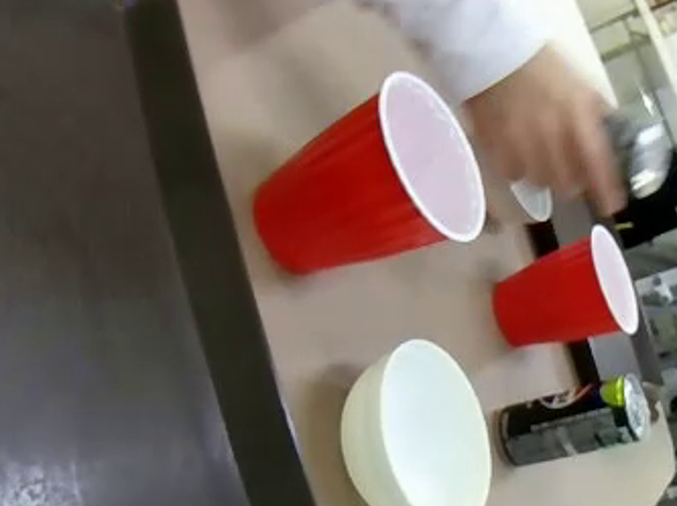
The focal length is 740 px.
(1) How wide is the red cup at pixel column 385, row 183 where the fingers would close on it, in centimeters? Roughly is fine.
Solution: 8 centimeters
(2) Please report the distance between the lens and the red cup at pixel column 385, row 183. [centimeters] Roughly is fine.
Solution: 35 centimeters
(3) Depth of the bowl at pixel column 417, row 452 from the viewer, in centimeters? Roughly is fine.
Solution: 42 centimeters
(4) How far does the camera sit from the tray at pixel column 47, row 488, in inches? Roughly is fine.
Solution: 10 inches
